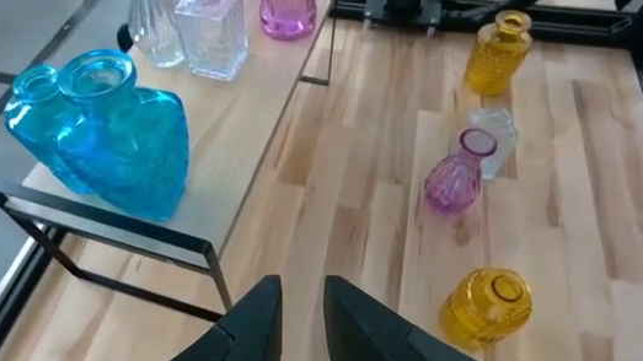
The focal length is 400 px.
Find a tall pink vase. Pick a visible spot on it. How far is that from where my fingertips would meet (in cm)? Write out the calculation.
Where the fingertips would meet: at (308, 294), depth: about 11.0 cm
Tall pink vase: at (284, 26), depth: about 43.2 cm
Forward = object depth - fingertip depth = 43.2 - 11.0 = 32.2 cm
Right of the fingertips: about 0.4 cm
Down from the fingertips: about -23.5 cm
Distance = sqrt(forward^2 + right^2 + down^2) = sqrt(32.2^2 + 0.4^2 + (-23.5)^2) = 39.9 cm
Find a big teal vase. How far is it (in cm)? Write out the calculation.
Pixel: (126, 140)
Opposite edges: (59, 132), (187, 137)
Apparent size = sqrt((187 - 59)^2 + (137 - 132)^2) = 128 px
True size: about 8.2 cm
Distance from the camera = focal length * true size / apparent size = 400 * 8.2 / 128 = 25.6 cm
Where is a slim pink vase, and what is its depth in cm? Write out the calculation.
Pixel: (454, 182)
Opposite edges: (434, 209), (492, 136)
Apparent size = sqrt((492 - 434)^2 + (209 - 136)^2) = 93 px
True size: about 10.7 cm
Distance from the camera = focal length * true size / apparent size = 400 * 10.7 / 93 = 46.0 cm
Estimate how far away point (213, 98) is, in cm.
39.8
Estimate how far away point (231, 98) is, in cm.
39.6
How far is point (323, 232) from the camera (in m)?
0.481
